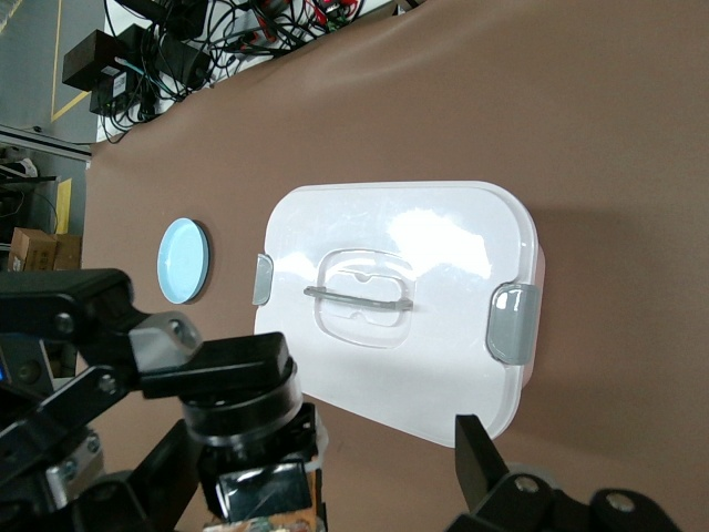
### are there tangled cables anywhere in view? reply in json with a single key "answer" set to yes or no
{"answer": "yes"}

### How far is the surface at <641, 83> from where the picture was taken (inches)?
17.1 inches

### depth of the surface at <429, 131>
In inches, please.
22.9 inches

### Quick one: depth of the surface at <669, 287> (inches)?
16.1 inches

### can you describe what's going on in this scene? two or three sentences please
a white lidded container with grey clips and a handle sits on a brown surface, with a small light blue dish next to it. black robot parts reach in from the bottom of the view. there's a tangle of cables and black boxes at the top left, and some cardboard boxes off to the left side.

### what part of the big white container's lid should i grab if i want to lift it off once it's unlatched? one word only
handle

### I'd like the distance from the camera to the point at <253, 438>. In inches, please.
4.5 inches

